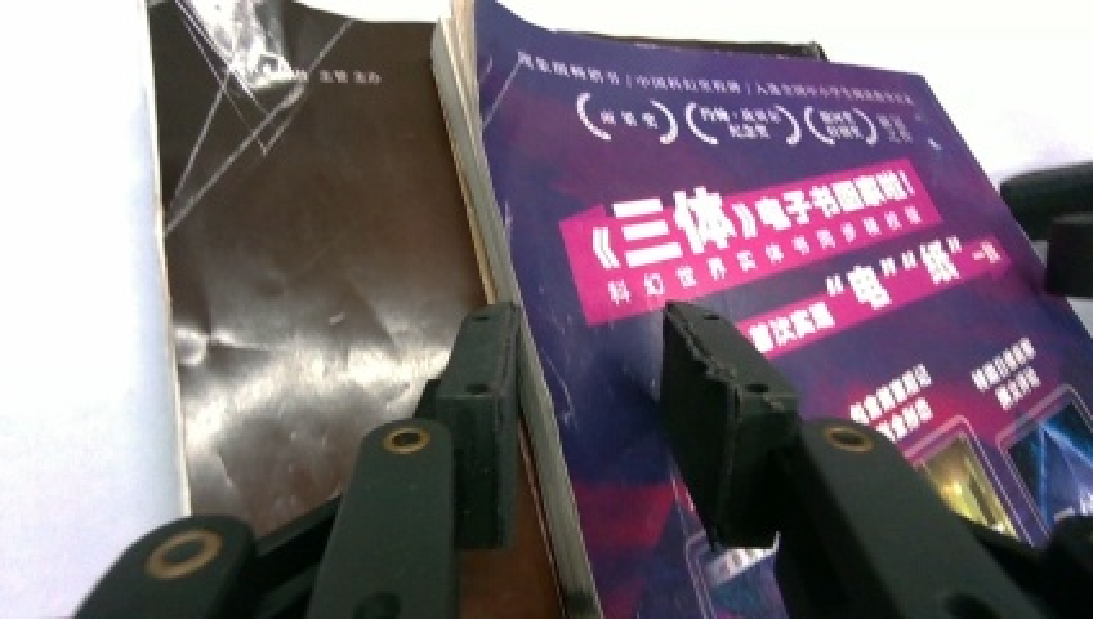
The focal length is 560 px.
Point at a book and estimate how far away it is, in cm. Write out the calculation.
Pixel: (323, 277)
Endpoints: (170, 273), (470, 244)
Size in pixels = √((470 - 170)² + (273 - 244)²) = 301 px
True size ≈ 5.6 cm
Distance from the camera = focal length × true size / size in pixels = 560 × 5.6 / 301 = 10.4 cm
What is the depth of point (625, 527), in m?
0.090
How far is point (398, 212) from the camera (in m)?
0.123
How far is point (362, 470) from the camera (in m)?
0.062
